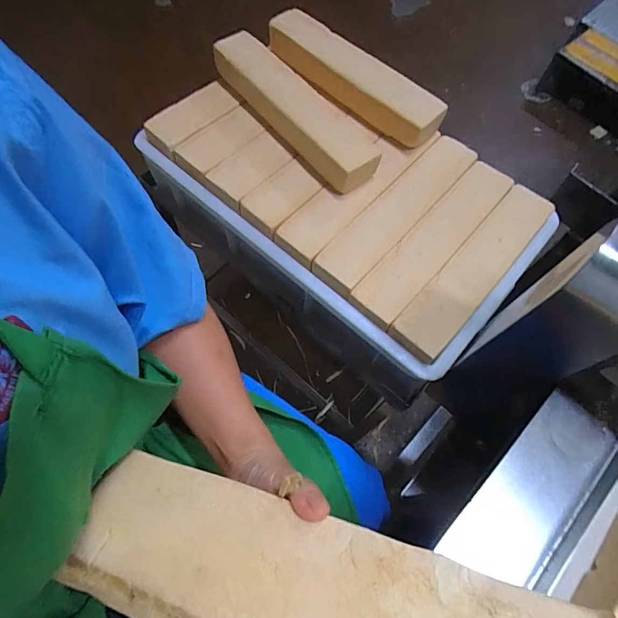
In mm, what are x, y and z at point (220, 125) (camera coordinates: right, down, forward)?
(-156, -325, 722)

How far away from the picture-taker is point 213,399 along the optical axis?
14.30 inches

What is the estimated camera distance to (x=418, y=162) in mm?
711

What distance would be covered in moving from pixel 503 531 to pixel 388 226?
1.432 ft

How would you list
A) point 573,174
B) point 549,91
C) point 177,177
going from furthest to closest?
point 549,91 > point 573,174 > point 177,177

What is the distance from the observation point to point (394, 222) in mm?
653

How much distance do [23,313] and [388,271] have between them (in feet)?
1.587

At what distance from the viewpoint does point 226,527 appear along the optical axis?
276mm

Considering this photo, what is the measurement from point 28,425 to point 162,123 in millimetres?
624

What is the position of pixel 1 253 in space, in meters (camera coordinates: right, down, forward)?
(-0.156, -0.028, 0.208)

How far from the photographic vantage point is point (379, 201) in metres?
0.673

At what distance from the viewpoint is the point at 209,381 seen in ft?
1.206

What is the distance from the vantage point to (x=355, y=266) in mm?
605

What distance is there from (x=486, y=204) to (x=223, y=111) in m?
0.485

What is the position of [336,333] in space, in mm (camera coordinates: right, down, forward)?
(88, 79, 1319)

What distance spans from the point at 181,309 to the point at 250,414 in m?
0.113

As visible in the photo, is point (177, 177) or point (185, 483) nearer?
point (185, 483)

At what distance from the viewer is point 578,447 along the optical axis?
42.1 cm

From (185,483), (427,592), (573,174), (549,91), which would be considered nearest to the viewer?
(427,592)

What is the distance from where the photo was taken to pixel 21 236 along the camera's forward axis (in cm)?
21.3

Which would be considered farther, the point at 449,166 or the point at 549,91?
the point at 549,91

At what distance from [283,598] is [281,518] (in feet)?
0.150

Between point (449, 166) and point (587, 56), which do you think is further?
point (587, 56)
